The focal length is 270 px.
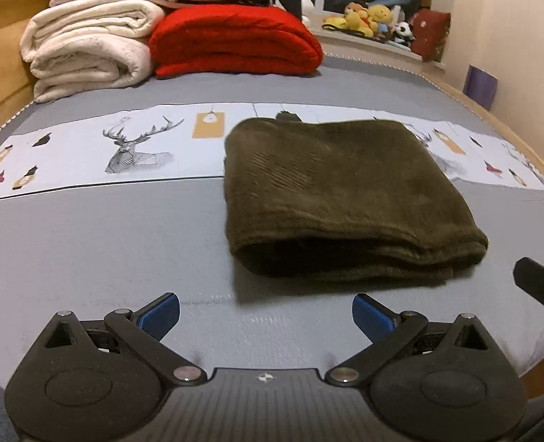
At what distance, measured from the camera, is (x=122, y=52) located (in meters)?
0.633

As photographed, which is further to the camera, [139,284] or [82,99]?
[82,99]

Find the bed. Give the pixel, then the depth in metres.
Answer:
(96, 243), 0.273 metres

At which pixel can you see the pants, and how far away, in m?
(340, 193), 0.290 m

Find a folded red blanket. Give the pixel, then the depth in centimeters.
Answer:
[236, 42], 72.3 centimeters

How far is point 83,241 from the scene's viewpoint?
0.894ft

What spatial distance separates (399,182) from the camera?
0.336 meters

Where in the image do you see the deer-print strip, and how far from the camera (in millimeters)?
[132,150], 427 millimeters

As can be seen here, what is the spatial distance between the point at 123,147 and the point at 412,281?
510 mm

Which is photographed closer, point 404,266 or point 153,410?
point 153,410

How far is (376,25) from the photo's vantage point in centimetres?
122.7

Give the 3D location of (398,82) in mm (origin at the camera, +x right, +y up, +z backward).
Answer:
(577, 637, -1007)

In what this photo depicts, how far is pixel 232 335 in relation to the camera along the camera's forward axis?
0.216 metres

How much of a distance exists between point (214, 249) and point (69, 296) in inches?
6.96

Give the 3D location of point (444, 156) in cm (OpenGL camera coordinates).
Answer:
(40.3, 15.5, -51.8)

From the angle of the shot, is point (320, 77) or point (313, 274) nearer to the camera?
point (313, 274)

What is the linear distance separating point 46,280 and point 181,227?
18.8 cm

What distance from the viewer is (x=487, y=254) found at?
309 mm

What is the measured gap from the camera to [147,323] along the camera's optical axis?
0.101 m

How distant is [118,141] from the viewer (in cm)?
45.1

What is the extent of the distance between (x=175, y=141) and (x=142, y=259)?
0.869 ft
